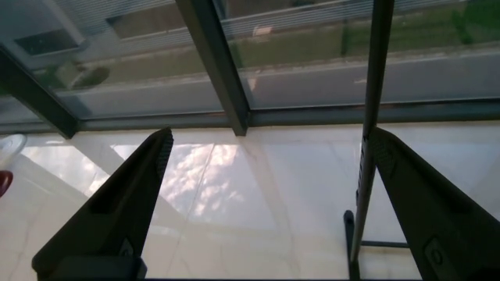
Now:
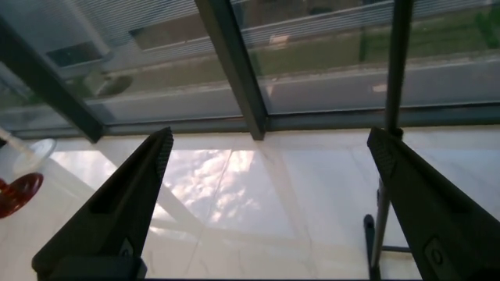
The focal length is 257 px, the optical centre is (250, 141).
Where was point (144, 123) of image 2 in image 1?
[123, 118]
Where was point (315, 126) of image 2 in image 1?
[297, 119]
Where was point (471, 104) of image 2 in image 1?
[446, 99]
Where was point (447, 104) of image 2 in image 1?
[424, 98]
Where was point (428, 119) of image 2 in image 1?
[406, 112]
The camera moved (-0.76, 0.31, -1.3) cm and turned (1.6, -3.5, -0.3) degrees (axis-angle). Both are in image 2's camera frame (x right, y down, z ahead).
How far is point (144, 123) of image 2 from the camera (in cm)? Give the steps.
Match in image 1: (123, 118)
Lens distortion: small
With the camera's turn undone = (123, 118) rotated by (-1.6, 3.5, 0.3) degrees = (142, 125)
Disparity in x = 142 − 144 = -2 px, too small to triangulate
Estimated depth ≈ 174.5 cm
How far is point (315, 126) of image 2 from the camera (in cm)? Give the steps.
Match in image 1: (297, 119)
Lens distortion: small
With the camera's turn undone = (297, 119) rotated by (-1.6, 3.5, 0.3) degrees = (313, 126)
Disparity in x = 313 − 315 = -2 px, too small to triangulate
Estimated depth ≈ 129.5 cm
